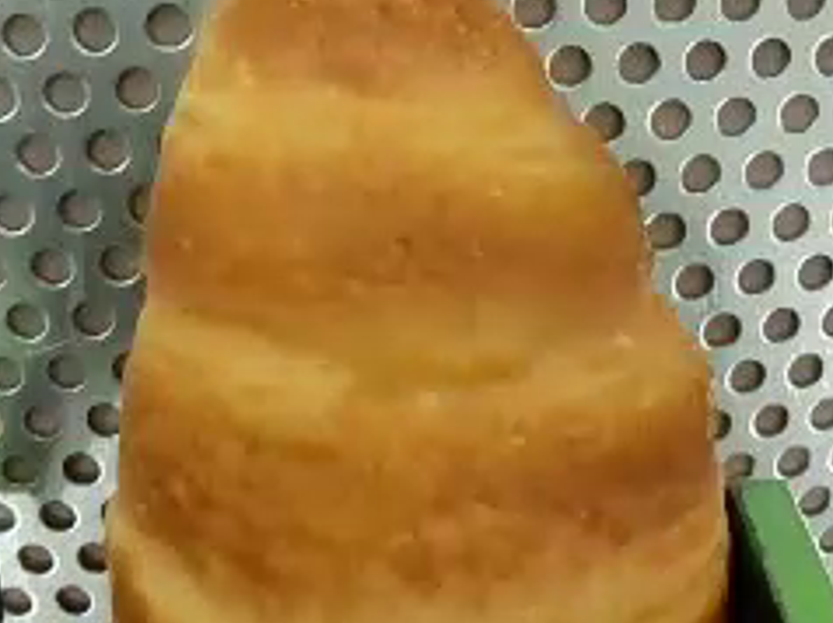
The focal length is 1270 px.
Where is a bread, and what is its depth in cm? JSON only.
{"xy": [418, 512], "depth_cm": 10.7}
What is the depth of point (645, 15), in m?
0.138
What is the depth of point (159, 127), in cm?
14.0
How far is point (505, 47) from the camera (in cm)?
11.5
